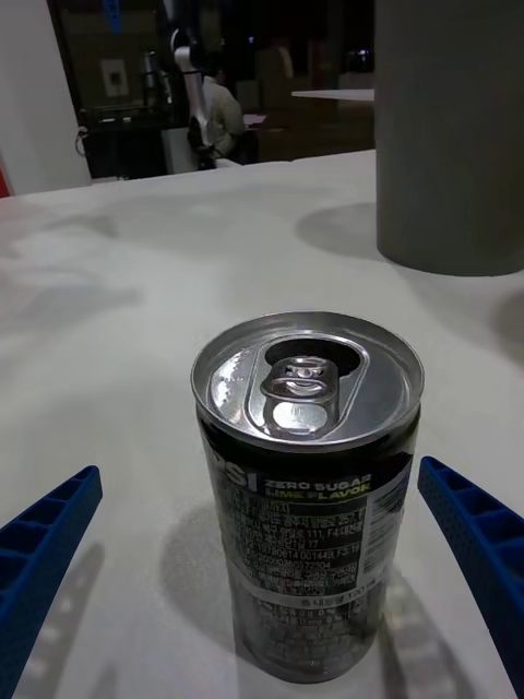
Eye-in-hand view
1. Now determine: the spot at pixel column 282, row 64 or the spot at pixel column 293, row 260, which is farther from the camera?
As for the spot at pixel column 282, row 64 and the spot at pixel column 293, row 260, the farther away is the spot at pixel column 282, row 64.
2. Is the spot at pixel column 502, row 35 less than 0.5 m away from where the picture was taken? (Y/N)
Y
3. Say the depth of the spot at pixel column 142, row 678. Answer in metres.
The picture puts the spot at pixel column 142, row 678 at a depth of 0.13 m.
4. how far is the spot at pixel column 293, row 260 from the spot at pixel column 502, row 35 in real life
Answer in metres.
The 3D distance between the spot at pixel column 502, row 35 and the spot at pixel column 293, row 260 comes to 0.23 m.
5. Quick one: depth of the spot at pixel column 193, row 330? Answer in metres.
The spot at pixel column 193, row 330 lies at roughly 0.32 m from the camera.
6. How far is the spot at pixel column 142, row 678 to the spot at pixel column 193, row 330? Answer in metres.
The real-world distance between the spot at pixel column 142, row 678 and the spot at pixel column 193, row 330 is approximately 0.22 m.
7. distance the spot at pixel column 282, row 64 and the spot at pixel column 25, row 95
Answer in metres.
The distance separating the spot at pixel column 282, row 64 and the spot at pixel column 25, row 95 is roughly 2.47 m.
8. Could you check if the spot at pixel column 67, row 131 is closer to the camera than 5 m? (Y/N)
Y
